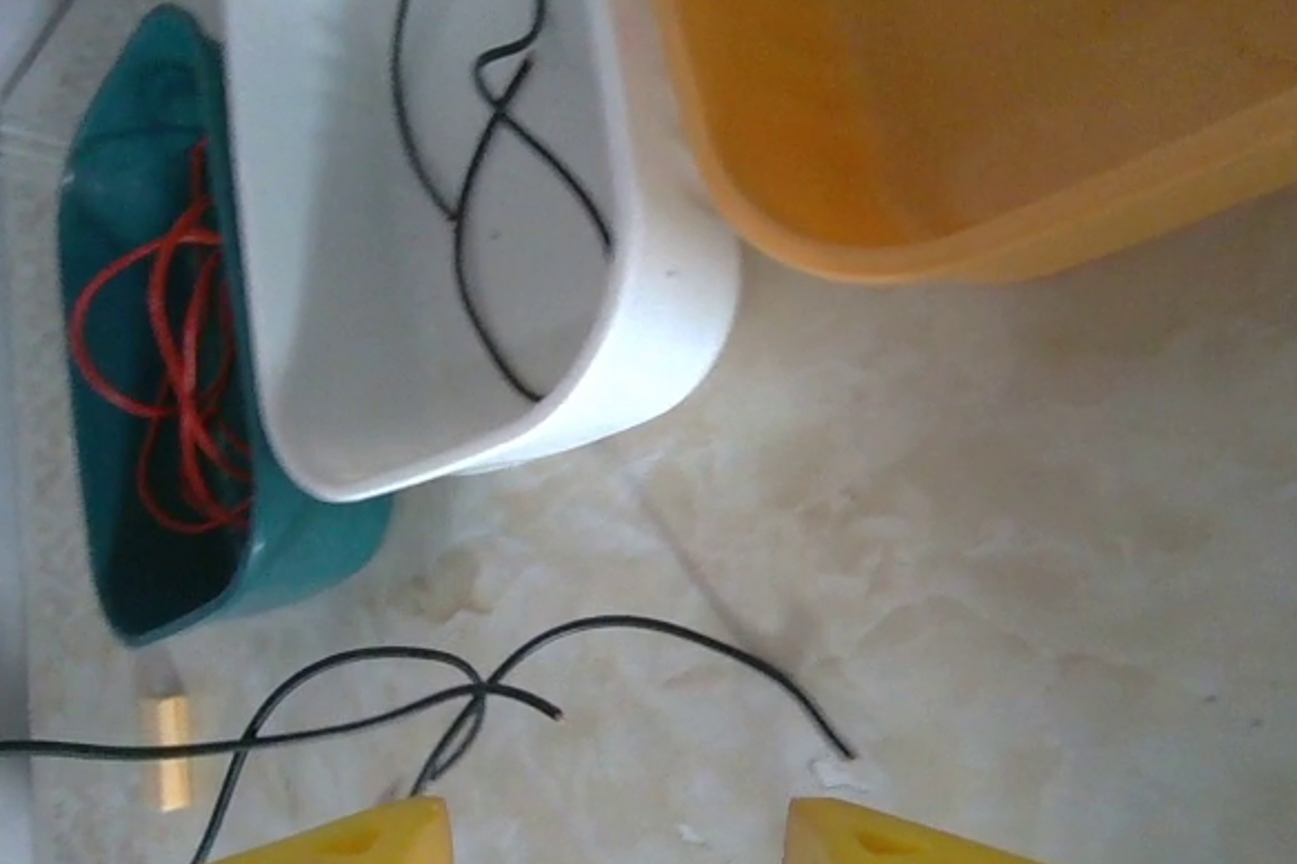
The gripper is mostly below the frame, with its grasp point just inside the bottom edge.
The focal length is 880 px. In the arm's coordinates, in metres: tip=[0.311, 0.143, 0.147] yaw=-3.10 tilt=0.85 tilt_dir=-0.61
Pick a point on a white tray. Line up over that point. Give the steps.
White tray: pixel (383, 392)
Going straight down, the gripper lands at: (1022, 677)
Offset right in the image ≈ -0.206 m
Offset up in the image ≈ 0.083 m
Image right, in the arm's axes = (cos(yaw), sin(yaw)) = (cos(-3.10), sin(-3.10)) = (-0.999, -0.042)
Image up, in the arm's axes = (-sin(yaw), cos(yaw)) = (0.042, -0.999)
Move = offset right * image right + offset up * image up = -0.206 * (-0.999, -0.042) + 0.083 * (0.042, -0.999) = (0.209, -0.074) m
New position = tip + move = (0.311, 0.143) + (0.209, -0.074) = (0.520, 0.069) m
Distance to move = sqrt(0.209^2 + (-0.074)^2) = 0.222 m
Lined up before moving (within 0.02 m)? 0.222 >= 0.02, so no
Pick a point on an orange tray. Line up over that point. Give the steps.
Orange tray: pixel (896, 125)
Going straight down, the gripper lands at: (1022, 677)
Offset right in the image ≈ -0.025 m
Offset up in the image ≈ 0.131 m
Image right, in the arm's axes = (cos(yaw), sin(yaw)) = (cos(-3.10), sin(-3.10)) = (-0.999, -0.042)
Image up, in the arm's axes = (-sin(yaw), cos(yaw)) = (0.042, -0.999)
Move = offset right * image right + offset up * image up = -0.025 * (-0.999, -0.042) + 0.131 * (0.042, -0.999) = (0.030, -0.130) m
New position = tip + move = (0.311, 0.143) + (0.030, -0.130) = (0.341, 0.013) m
Distance to move = sqrt(0.030^2 + (-0.130)^2) = 0.133 m
Lined up before moving (within 0.02 m)? 0.133 >= 0.02, so no
